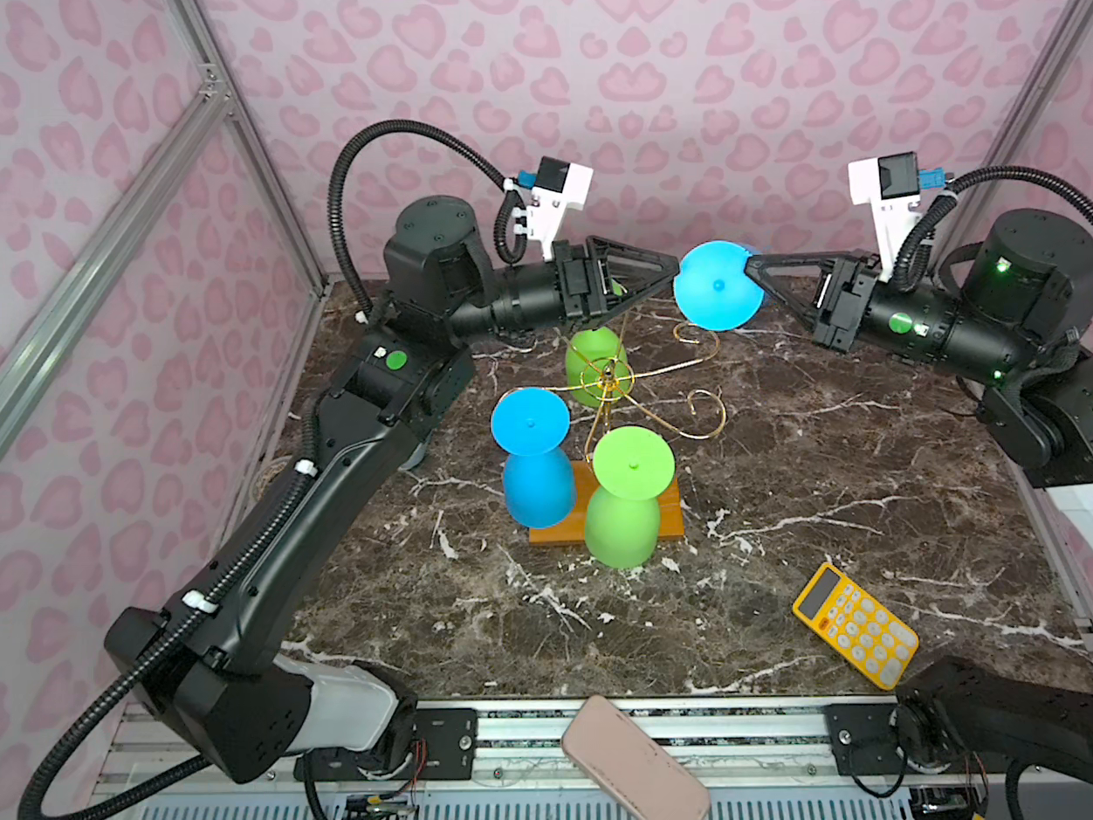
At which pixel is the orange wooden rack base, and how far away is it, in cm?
(670, 510), 91.8 cm
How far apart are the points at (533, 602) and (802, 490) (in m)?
0.413
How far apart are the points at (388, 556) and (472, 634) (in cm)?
16.3
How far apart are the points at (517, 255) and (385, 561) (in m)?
0.564
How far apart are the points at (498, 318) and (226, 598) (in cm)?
25.9
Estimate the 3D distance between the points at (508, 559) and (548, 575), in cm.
6.0
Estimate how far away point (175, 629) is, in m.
0.398
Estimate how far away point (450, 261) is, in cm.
45.9
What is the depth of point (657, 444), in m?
0.617
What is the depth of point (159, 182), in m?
0.789
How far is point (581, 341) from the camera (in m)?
0.780
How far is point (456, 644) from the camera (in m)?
0.824
